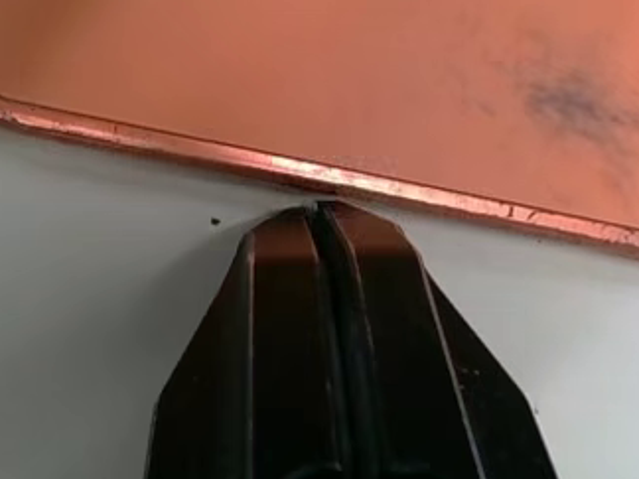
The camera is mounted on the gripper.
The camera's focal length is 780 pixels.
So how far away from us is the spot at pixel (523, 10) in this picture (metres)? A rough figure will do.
0.10 metres

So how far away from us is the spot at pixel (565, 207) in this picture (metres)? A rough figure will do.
0.11 metres

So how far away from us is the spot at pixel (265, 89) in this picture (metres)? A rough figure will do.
0.09 metres

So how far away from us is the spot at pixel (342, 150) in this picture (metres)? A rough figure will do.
0.10 metres

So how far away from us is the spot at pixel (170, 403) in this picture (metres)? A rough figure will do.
0.07 metres

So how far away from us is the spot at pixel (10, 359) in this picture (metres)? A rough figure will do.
0.10 metres

